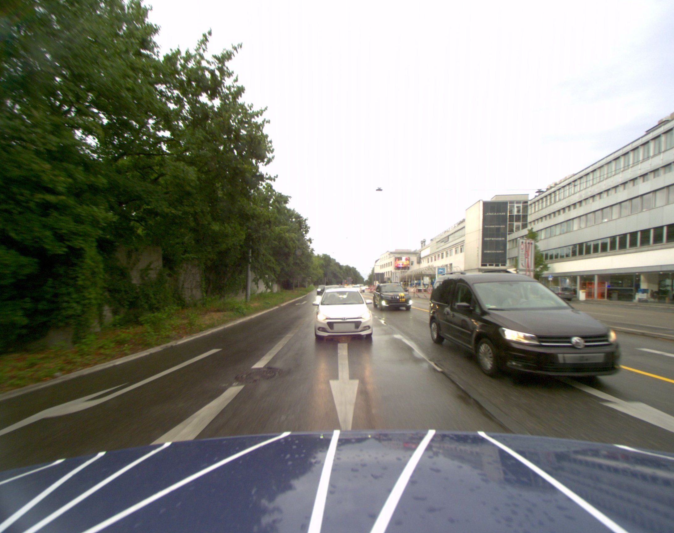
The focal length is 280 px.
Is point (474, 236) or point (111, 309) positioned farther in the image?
point (474, 236)

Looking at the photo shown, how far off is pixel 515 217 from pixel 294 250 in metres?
48.2

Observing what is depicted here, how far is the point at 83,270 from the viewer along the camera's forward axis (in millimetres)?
6935

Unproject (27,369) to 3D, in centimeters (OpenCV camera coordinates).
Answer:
(-616, 207, 548)

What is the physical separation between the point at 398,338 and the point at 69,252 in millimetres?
8525

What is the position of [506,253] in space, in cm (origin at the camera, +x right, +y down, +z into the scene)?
(3403, -249, 5668)

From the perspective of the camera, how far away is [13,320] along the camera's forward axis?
18.8 feet

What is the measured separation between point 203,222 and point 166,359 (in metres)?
5.66

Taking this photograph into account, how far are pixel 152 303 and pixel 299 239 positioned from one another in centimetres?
2885

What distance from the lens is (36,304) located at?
6388mm

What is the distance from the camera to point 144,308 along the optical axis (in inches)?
425

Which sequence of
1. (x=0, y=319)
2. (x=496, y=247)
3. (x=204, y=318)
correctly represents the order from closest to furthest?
1. (x=0, y=319)
2. (x=204, y=318)
3. (x=496, y=247)

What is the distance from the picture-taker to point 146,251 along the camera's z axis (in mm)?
11569

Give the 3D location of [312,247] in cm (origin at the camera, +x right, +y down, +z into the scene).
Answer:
(-382, -278, 4453)

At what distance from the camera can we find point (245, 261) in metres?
20.8

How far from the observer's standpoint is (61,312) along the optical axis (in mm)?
6613

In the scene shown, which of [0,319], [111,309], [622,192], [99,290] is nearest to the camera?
[0,319]

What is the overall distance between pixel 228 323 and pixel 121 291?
4088mm

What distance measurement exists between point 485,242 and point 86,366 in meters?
62.9

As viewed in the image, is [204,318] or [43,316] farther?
[204,318]

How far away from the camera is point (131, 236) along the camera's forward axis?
33.2 ft

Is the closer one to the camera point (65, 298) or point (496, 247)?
point (65, 298)

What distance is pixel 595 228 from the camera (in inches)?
1338
